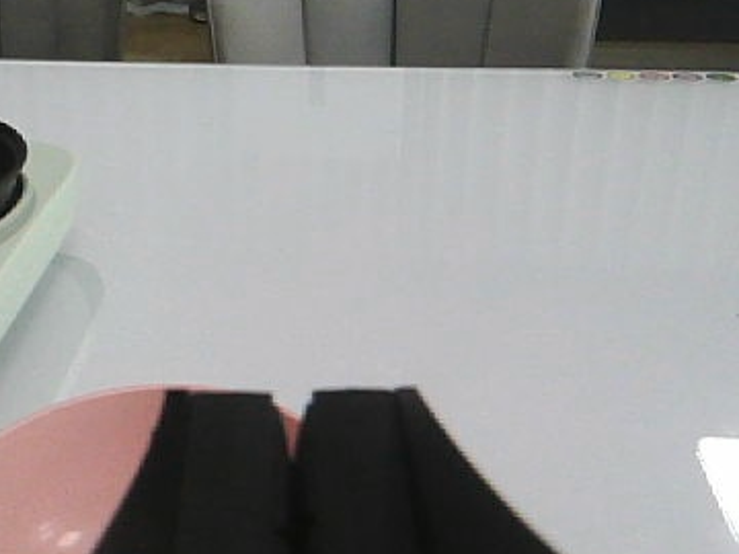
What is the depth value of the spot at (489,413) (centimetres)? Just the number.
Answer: 45.8
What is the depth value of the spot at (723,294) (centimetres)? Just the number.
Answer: 56.3
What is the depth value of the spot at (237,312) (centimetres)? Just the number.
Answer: 52.4
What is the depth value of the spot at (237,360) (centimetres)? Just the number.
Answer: 48.5
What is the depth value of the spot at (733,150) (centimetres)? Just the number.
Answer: 75.3
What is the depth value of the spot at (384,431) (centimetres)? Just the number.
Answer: 10.5
